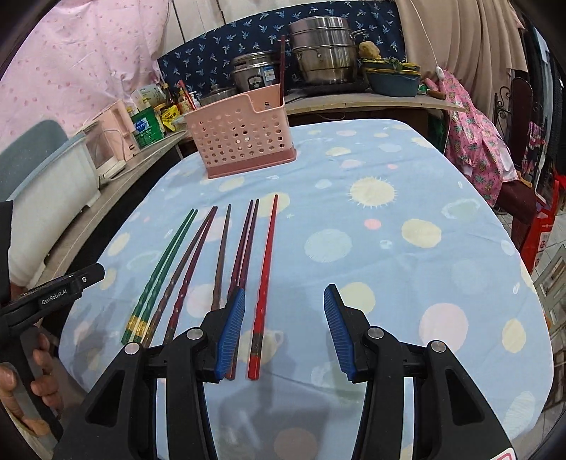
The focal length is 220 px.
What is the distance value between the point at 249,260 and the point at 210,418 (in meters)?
0.164

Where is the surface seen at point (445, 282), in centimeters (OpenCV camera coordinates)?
(14.4, 4.0, 15.5)

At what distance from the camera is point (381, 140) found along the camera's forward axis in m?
0.381

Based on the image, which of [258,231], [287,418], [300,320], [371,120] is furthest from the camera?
[371,120]

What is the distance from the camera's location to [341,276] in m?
0.193

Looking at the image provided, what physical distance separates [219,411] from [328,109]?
754 millimetres

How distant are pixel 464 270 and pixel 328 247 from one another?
14.4cm

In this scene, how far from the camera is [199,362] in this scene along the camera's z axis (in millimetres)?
65

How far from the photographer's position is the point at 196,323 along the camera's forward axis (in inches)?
7.45

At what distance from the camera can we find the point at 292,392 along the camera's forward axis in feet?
0.425

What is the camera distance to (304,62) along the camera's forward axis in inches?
26.69

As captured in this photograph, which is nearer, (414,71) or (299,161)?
(299,161)

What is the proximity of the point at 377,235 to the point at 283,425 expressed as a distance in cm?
19.5

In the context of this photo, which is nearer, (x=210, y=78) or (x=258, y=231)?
(x=258, y=231)

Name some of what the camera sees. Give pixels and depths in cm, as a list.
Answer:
- pink perforated utensil holder (242,140): 36.1 cm
- rice cooker (255,76): 77.0 cm

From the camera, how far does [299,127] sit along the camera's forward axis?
0.542m

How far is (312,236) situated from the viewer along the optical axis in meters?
0.237

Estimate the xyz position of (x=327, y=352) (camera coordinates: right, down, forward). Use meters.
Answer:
(0.033, 0.086, 0.147)
